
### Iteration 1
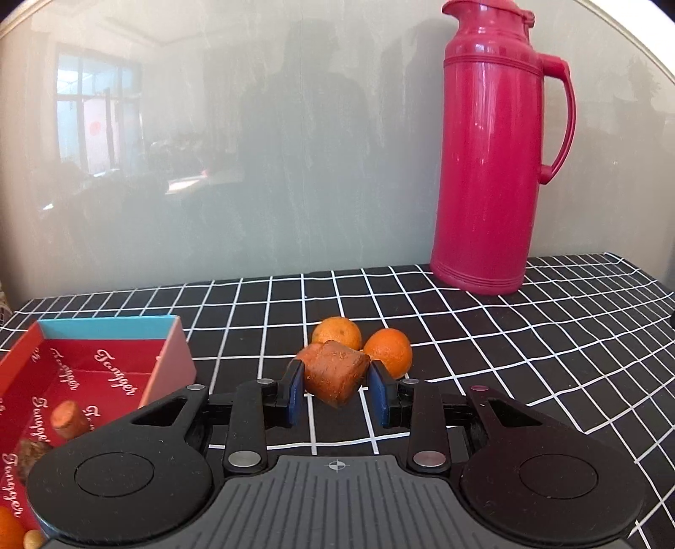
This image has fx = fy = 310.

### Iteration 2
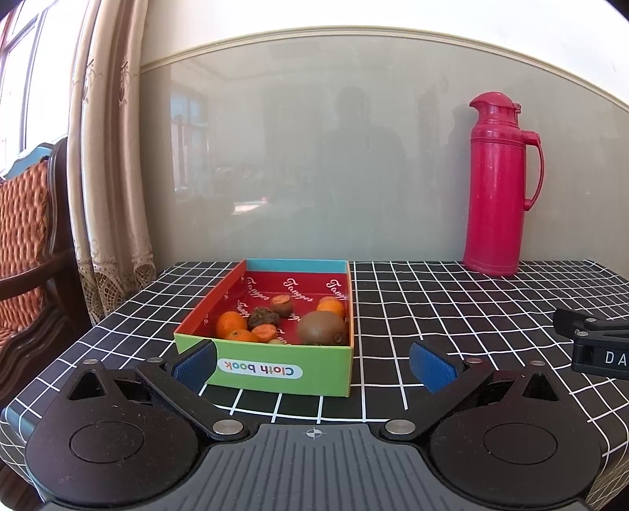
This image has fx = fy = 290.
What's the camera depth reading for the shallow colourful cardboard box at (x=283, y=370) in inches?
Roughly 9.6 in
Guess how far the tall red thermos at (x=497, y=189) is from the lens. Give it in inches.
Roughly 18.9 in
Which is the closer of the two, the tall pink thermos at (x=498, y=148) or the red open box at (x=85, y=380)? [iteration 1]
The red open box
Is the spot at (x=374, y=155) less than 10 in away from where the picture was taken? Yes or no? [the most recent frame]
No
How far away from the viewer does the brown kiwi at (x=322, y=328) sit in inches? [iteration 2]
Roughly 11.6 in
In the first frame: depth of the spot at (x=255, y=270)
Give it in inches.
Roughly 16.9 in
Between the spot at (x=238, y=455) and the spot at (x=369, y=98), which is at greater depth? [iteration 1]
The spot at (x=369, y=98)
